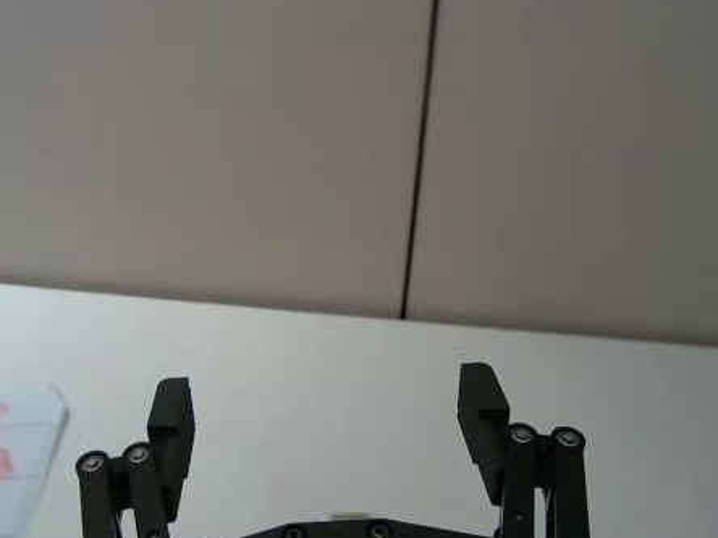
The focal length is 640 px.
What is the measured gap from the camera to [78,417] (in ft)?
1.171

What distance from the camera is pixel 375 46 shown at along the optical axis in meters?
0.386

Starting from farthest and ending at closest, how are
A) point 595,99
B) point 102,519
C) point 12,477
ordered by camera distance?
point 595,99, point 12,477, point 102,519

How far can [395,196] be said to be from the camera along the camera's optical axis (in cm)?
43.4

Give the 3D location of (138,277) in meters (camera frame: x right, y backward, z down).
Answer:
(-0.168, -0.475, 0.006)

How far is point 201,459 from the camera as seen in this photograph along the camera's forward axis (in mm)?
349

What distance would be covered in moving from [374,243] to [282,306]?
8.8cm

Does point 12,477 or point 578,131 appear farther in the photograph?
point 578,131

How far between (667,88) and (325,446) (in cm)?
29.7

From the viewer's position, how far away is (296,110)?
16.07 inches

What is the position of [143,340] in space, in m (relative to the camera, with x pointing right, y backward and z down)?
(-0.140, -0.406, 0.046)

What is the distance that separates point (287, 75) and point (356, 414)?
215mm

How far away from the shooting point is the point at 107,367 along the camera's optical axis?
0.386 metres

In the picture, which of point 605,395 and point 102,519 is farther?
point 605,395

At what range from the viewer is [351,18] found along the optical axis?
0.379 metres

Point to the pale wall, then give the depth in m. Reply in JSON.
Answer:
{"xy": [118, 50], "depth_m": 0.393}

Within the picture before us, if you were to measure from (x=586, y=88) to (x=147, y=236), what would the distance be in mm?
315

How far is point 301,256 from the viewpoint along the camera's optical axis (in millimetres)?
459
